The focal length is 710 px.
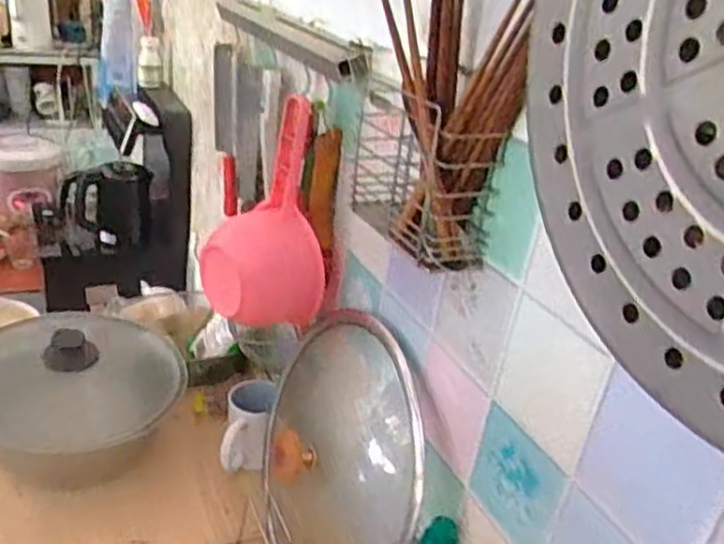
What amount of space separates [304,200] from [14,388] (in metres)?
0.44

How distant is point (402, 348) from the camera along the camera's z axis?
0.69 metres

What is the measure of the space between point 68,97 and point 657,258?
103.96 inches

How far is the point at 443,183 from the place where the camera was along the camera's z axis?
1.871 ft

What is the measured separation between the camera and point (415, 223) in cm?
57.8

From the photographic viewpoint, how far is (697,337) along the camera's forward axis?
274 millimetres

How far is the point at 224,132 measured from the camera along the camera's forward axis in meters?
1.12

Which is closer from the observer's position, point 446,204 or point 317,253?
point 446,204

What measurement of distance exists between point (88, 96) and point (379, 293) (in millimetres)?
2168

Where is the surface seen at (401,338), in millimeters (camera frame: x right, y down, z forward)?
(38, 65, 698)

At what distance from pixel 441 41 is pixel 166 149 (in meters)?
1.01

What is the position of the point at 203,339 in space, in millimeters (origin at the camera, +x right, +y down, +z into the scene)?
(-254, 107, 1112)

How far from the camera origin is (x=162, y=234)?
59.03 inches

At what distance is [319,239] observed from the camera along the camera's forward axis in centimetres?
82.6

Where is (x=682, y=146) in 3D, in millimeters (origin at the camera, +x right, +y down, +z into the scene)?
(117, -46, 273)

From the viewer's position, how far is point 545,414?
20.41 inches

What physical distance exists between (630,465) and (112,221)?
128.5 cm

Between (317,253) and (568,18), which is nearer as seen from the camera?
(568,18)

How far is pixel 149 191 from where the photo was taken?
4.845ft

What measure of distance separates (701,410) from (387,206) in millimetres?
368

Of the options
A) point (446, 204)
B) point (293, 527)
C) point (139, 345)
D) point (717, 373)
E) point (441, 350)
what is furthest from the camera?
point (139, 345)

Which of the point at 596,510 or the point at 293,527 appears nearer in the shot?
the point at 596,510

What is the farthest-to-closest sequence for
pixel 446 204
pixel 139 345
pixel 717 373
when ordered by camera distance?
pixel 139 345
pixel 446 204
pixel 717 373
